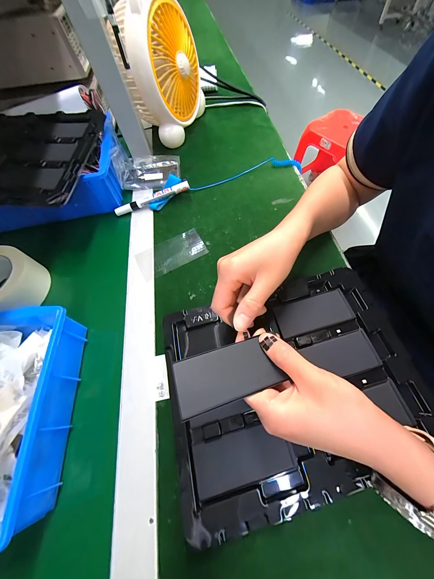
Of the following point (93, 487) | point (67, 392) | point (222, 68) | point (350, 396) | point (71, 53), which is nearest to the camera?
point (350, 396)

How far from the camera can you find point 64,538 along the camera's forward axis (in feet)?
1.448

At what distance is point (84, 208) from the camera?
0.410 metres

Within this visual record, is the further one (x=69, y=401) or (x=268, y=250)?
(x=69, y=401)

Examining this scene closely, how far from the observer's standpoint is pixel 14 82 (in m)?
0.426

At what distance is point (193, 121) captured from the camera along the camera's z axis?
0.513m

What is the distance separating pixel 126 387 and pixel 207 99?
27.10 inches

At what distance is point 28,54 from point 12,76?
0.059 meters

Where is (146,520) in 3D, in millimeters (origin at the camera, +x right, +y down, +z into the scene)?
(-63, 213, 248)

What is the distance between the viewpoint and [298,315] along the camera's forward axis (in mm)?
299

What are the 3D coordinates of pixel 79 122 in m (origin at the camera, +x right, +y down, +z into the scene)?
(-0.236, -0.293, 0.384)

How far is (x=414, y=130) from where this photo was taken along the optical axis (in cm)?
18.7

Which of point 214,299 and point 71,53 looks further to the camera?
point 71,53

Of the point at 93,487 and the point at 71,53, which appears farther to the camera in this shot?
the point at 93,487

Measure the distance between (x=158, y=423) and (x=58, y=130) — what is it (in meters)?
0.495

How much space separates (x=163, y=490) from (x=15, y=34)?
0.687 m

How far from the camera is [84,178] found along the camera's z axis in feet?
1.162

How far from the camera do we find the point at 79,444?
0.510 metres

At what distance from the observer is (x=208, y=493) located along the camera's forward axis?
24.1 cm

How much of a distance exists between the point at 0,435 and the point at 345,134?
133.2 cm

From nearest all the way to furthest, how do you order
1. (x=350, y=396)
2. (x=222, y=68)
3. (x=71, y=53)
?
1. (x=350, y=396)
2. (x=71, y=53)
3. (x=222, y=68)

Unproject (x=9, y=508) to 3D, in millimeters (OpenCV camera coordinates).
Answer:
(-162, 171, 218)

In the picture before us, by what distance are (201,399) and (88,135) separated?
17.25 inches
